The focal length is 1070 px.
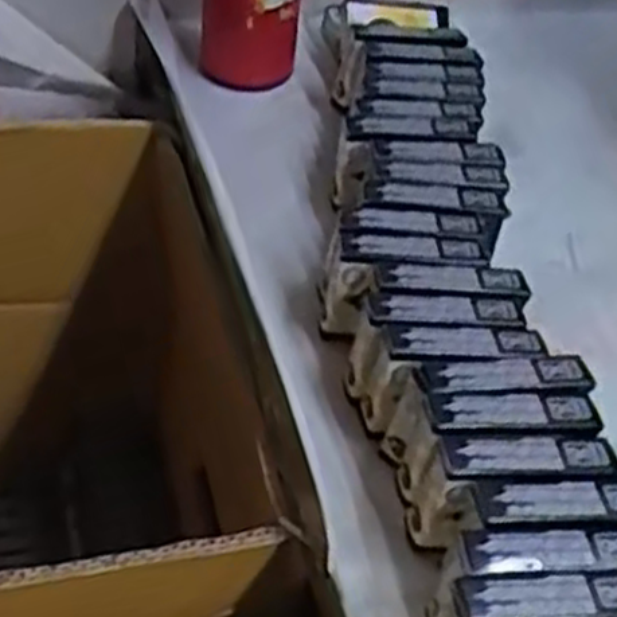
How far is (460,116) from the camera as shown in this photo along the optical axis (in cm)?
62.1

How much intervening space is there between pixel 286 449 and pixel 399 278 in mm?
98

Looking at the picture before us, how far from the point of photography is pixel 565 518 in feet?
1.358

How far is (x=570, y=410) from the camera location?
452mm

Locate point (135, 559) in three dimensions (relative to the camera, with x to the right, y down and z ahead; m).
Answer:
(-0.074, 0.107, 0.455)

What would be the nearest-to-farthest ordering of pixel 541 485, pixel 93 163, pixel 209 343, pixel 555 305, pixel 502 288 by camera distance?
pixel 541 485 < pixel 502 288 < pixel 555 305 < pixel 93 163 < pixel 209 343

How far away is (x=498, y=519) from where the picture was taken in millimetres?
407

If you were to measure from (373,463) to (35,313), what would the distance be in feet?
1.271

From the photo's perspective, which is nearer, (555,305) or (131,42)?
(555,305)

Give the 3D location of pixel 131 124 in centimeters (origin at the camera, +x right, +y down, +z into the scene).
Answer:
(-11.8, -12.3, 70.5)

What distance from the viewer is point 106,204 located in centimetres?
74.4

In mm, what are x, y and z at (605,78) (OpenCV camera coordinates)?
(219, -170, 798)

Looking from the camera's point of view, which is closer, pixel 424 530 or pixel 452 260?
pixel 424 530

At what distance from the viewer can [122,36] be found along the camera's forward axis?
79.3 cm

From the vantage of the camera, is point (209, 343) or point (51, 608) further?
point (209, 343)

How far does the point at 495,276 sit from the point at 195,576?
19.7 centimetres

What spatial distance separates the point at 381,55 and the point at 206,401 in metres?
0.372

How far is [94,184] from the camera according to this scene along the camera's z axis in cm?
72.2

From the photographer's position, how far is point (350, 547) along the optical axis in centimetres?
45.4

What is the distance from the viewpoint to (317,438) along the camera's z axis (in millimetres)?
497

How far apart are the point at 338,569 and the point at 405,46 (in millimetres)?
362

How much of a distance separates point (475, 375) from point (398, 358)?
0.110ft

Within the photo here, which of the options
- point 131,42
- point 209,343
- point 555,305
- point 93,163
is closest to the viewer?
point 555,305
